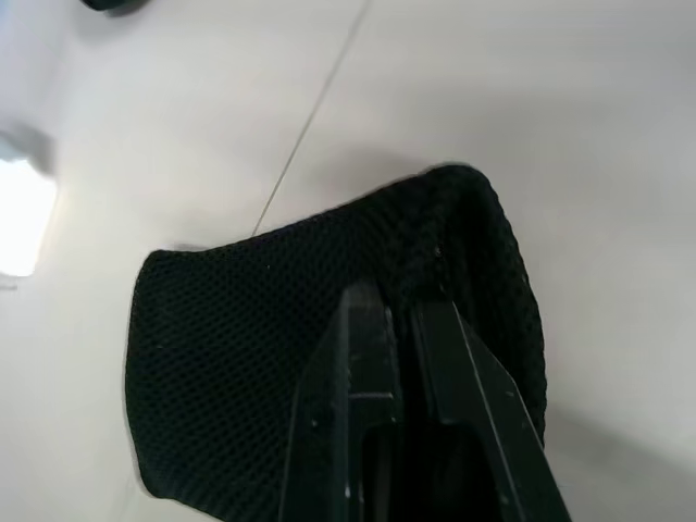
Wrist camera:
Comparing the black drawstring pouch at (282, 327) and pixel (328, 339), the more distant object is the black drawstring pouch at (282, 327).
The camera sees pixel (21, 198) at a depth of 0.25 m.
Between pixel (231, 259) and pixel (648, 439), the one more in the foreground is pixel (648, 439).
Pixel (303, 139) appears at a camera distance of 0.17 m.
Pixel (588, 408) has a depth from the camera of 0.10 m.
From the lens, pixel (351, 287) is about 0.08 m away.
